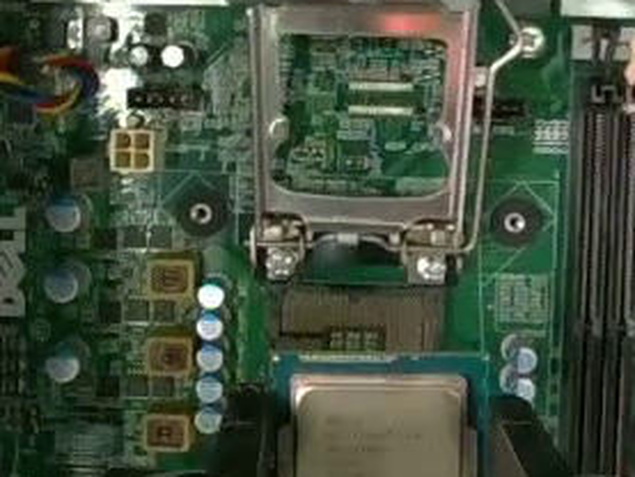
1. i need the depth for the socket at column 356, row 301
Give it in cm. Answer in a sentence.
From the viewpoint of this photo, the socket at column 356, row 301 is 22.0 cm away.
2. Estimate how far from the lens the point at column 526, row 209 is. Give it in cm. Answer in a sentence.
The point at column 526, row 209 lies at roughly 21.7 cm from the camera.
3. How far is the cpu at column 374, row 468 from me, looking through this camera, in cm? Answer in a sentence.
The camera's distance to the cpu at column 374, row 468 comes out to 16.1 cm.
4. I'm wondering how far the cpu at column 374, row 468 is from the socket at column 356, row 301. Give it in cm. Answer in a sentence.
The real-world distance between the socket at column 356, row 301 and the cpu at column 374, row 468 is approximately 6.4 cm.
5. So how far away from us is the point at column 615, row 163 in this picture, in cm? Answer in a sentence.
The distance between the lens and the point at column 615, row 163 is 21.0 cm.
